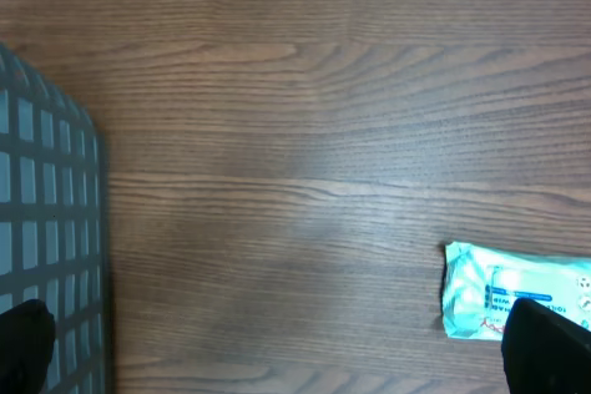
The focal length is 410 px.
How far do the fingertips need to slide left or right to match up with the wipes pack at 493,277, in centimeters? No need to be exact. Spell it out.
Right eighteen centimetres
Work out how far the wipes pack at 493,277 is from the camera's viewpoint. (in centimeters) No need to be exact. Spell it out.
Thirty-one centimetres
